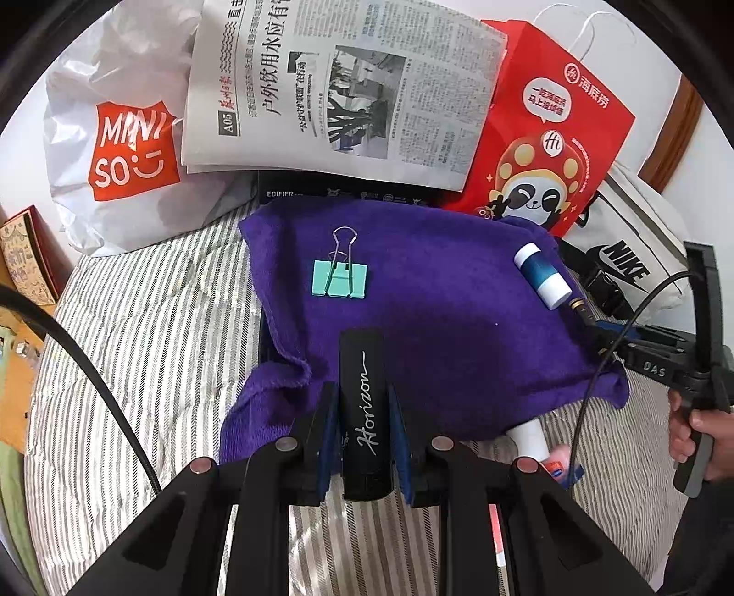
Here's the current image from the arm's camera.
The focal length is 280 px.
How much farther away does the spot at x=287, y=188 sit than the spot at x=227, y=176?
Just about 37 millimetres.
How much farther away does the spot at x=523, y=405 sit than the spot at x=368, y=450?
Just about 60 millimetres.
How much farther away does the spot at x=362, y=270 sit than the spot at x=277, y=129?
Just about 66 millimetres.
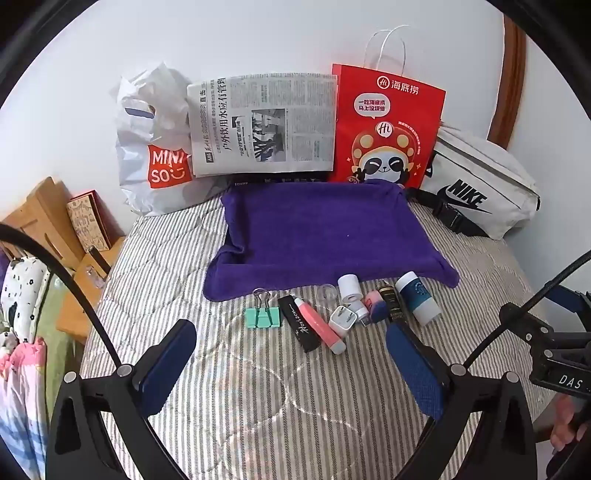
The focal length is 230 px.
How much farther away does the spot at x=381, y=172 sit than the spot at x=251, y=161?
Just about 66 millimetres.
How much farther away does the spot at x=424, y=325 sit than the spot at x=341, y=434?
Just about 71 millimetres.
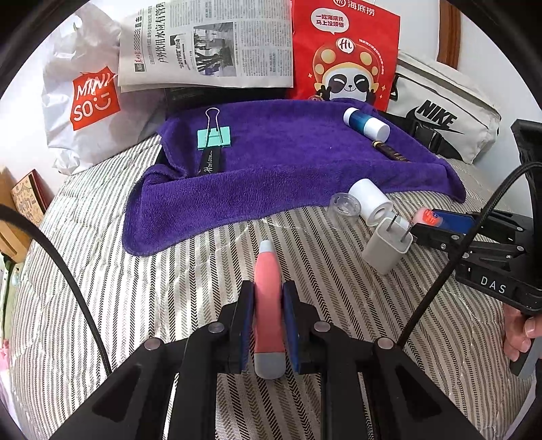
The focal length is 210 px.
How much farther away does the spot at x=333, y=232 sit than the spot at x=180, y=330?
Just about 49 millimetres.
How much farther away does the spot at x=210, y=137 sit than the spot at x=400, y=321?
Just about 121 millimetres.
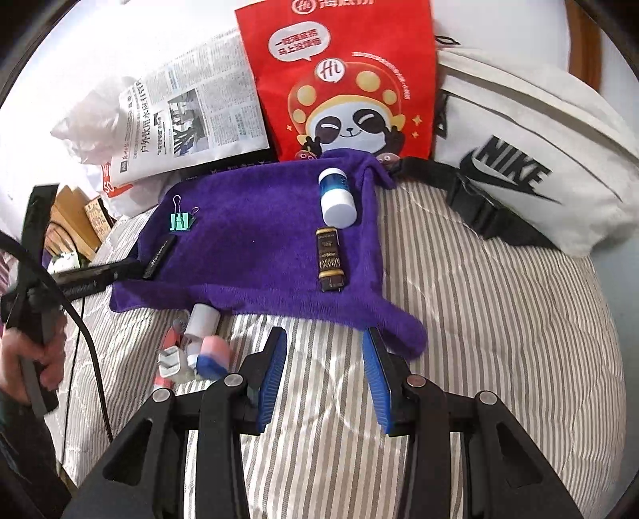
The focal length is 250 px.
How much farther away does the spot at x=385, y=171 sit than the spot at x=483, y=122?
Just about 85 millimetres.
